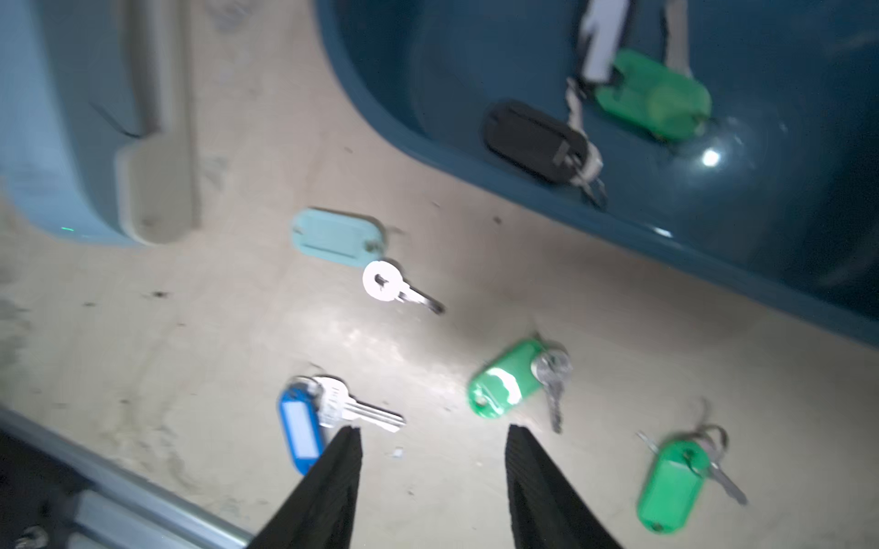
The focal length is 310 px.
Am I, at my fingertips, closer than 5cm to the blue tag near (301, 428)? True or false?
False
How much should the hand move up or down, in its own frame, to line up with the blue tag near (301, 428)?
The gripper should go 5.6cm down.
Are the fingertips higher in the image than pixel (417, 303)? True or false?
False.
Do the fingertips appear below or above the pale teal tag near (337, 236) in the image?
The fingertips appear below the pale teal tag near (337, 236) in the image.
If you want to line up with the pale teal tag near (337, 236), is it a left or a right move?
My answer: left.
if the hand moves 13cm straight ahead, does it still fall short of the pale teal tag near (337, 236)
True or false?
False
